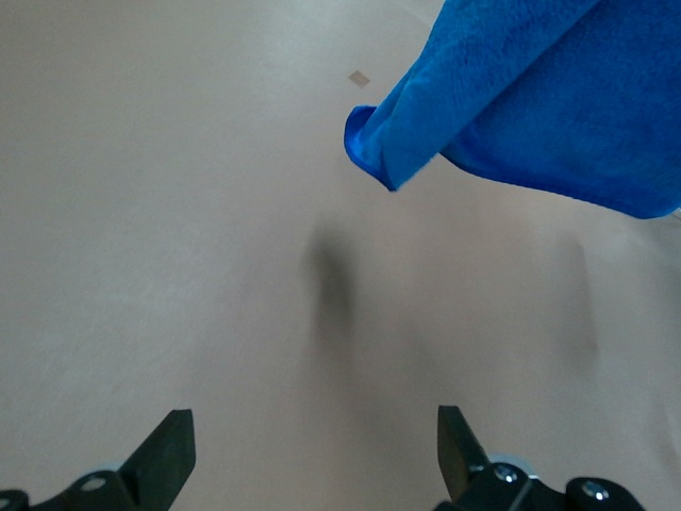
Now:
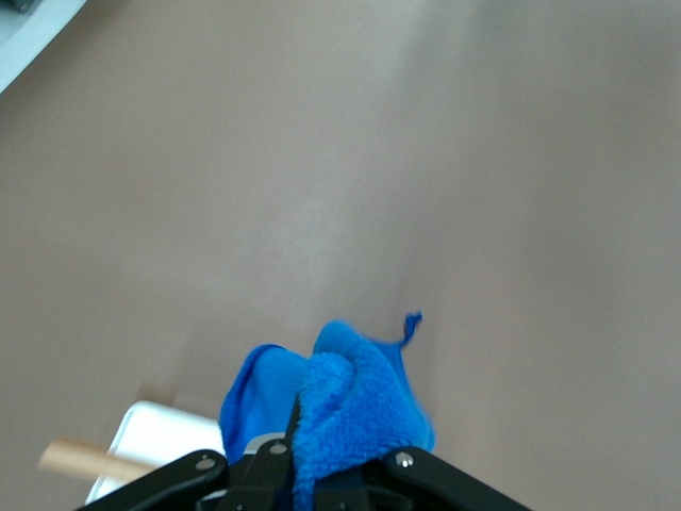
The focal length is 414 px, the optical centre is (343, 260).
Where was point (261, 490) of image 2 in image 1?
on the gripper
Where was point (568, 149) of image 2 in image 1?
[412, 269]
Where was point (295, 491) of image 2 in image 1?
on the gripper
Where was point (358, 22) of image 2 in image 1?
[177, 87]
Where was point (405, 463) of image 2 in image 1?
on the gripper
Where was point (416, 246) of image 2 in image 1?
[209, 403]
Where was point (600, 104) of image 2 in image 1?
[444, 222]
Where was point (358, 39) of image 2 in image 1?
[173, 108]
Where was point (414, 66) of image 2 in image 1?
[242, 152]
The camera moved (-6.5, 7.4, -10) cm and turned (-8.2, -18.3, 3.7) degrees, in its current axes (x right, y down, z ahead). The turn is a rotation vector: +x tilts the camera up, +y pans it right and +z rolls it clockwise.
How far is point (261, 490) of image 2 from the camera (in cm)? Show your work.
Match in image 1: it moves with the camera, so can't triangulate
Estimated depth: about 9.2 cm
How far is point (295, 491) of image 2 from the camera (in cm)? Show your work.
Match in image 1: it moves with the camera, so can't triangulate
Estimated depth: about 10.4 cm
